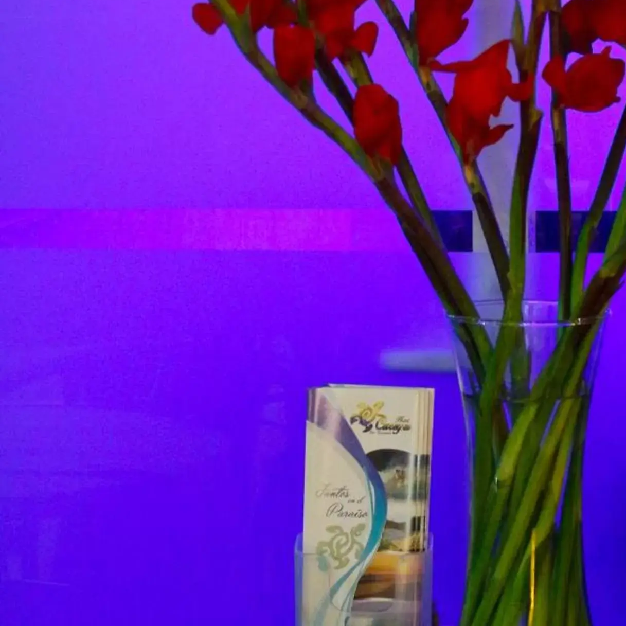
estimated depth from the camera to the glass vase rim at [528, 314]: 2.17m.
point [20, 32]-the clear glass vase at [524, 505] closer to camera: The clear glass vase at [524, 505].
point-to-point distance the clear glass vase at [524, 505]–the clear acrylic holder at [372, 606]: 0.18m.
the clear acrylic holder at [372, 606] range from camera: 2.23m.
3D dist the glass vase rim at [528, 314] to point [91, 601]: 0.66m.
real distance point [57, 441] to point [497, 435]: 0.62m.
